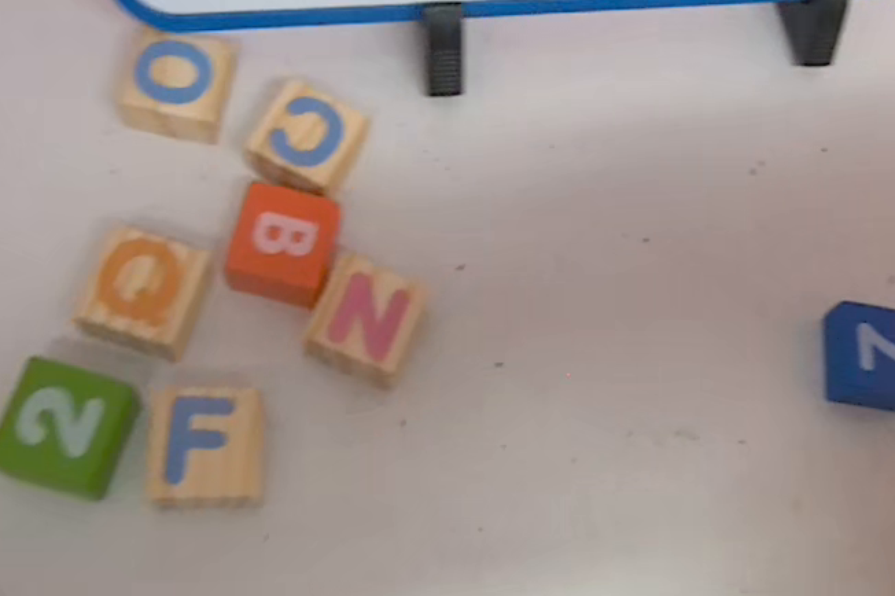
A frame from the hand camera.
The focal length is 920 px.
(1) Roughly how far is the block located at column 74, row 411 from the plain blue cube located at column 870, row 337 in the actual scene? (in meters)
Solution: Around 0.249 m.
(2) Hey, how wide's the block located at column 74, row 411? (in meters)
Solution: Around 0.033 m.
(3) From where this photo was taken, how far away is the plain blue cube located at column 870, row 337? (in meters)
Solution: Around 0.314 m.
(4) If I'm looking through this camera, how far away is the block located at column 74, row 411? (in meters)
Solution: Around 0.254 m.
